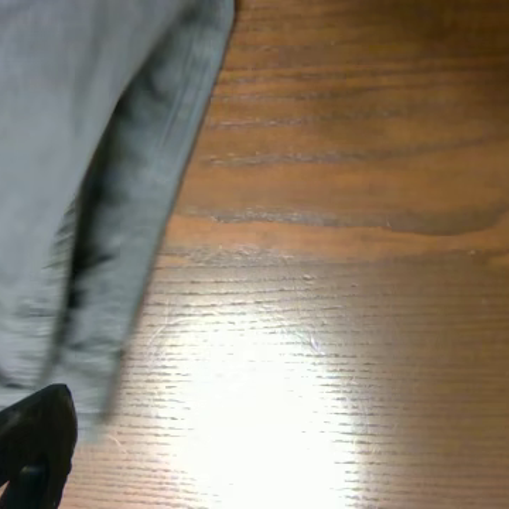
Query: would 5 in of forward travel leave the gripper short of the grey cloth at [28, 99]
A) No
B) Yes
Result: B
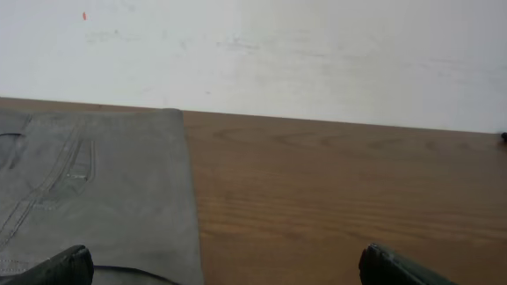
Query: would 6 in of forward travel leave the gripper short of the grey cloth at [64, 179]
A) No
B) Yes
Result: B
